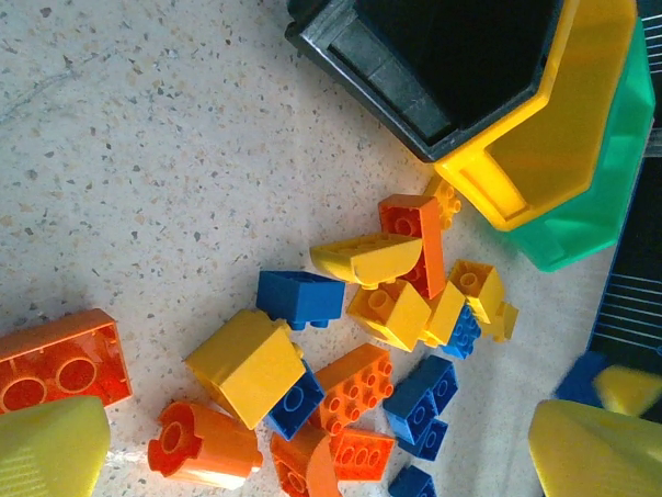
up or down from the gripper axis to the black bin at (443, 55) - up
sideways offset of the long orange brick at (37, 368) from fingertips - left by 93 millimetres
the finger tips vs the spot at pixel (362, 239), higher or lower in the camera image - lower
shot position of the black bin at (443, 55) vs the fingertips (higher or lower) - higher
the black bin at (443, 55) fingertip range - 244 millimetres
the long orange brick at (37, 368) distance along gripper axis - 40 millimetres
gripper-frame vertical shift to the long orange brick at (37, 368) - down by 22 millimetres
